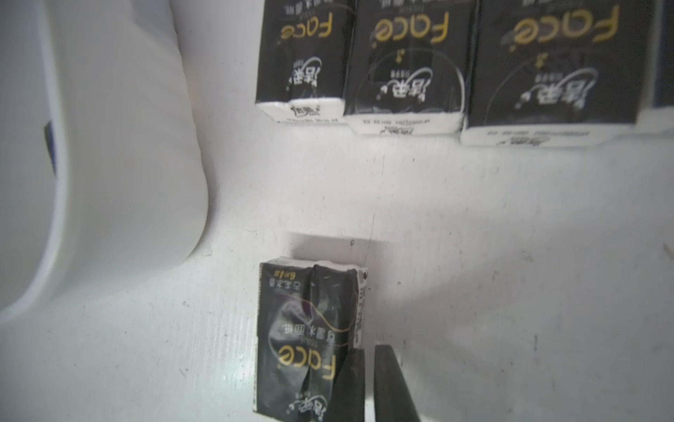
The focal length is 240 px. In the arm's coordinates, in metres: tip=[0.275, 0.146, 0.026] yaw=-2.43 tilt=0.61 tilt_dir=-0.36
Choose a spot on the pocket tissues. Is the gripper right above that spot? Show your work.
Pocket tissues: at (309, 339)
Going straight down, the gripper lands at: (368, 336)
Gap right in the image ≈ -0.014 m
Gap up in the image ≈ 0.008 m
Image right, in the arm's axes = (cos(yaw), sin(yaw)) = (cos(-2.43), sin(-2.43)) = (-0.757, -0.653)
Image up, in the arm's axes = (-sin(yaw), cos(yaw)) = (0.653, -0.757)
Move = gap right · image right + gap up · image up = -0.014 · (-0.757, -0.653) + 0.008 · (0.653, -0.757) = (0.016, 0.003) m
Goal = tip + move = (0.275, 0.146) + (0.016, 0.003) = (0.291, 0.149) m
Distance to move = √(0.016² + 0.003²) = 0.016 m
Lined up (within 0.02 m)? 0.016 < 0.02, so yes
